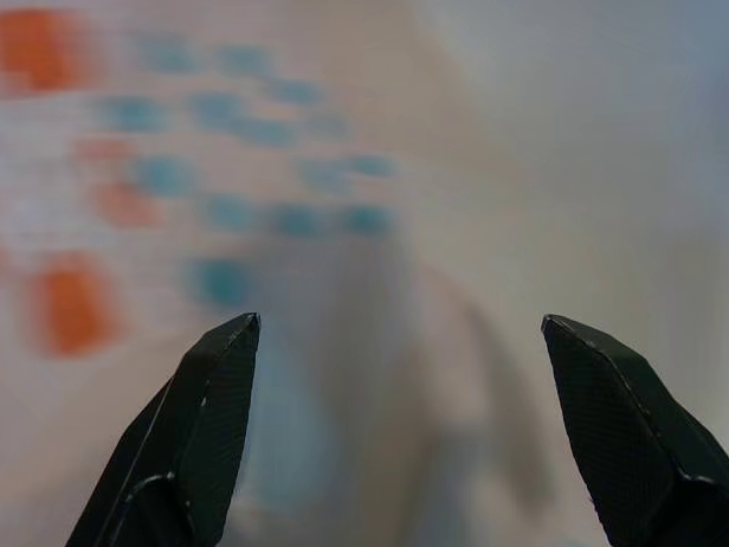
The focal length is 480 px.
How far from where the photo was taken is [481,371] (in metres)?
0.13

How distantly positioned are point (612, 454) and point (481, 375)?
4.9 centimetres

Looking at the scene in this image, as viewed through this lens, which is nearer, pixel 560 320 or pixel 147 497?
pixel 147 497

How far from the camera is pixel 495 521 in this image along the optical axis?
0.12 metres

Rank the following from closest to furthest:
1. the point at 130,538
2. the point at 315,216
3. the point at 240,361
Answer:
the point at 130,538, the point at 240,361, the point at 315,216

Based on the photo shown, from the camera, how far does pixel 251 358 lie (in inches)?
4.14

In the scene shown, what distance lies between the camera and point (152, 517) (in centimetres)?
6.6

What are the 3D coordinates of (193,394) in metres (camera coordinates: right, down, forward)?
(-0.027, 0.019, 0.077)

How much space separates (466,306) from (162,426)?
87 mm

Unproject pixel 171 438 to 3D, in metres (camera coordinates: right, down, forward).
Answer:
(-0.028, 0.024, 0.070)

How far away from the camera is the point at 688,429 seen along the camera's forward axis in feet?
0.24

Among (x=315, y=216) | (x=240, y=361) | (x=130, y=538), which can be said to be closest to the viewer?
(x=130, y=538)

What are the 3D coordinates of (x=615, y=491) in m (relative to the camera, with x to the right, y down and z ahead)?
(0.042, 0.036, 0.079)

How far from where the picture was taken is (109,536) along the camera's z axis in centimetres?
6.1

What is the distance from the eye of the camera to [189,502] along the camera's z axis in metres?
0.07

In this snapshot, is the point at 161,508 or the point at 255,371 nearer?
the point at 161,508

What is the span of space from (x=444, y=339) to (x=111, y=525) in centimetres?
8.9

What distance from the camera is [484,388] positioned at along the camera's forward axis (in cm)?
12.7

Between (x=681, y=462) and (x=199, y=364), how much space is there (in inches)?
2.95

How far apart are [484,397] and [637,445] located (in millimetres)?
54

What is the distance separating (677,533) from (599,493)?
1.6cm

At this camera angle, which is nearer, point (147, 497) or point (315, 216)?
point (147, 497)

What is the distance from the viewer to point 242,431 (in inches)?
3.77
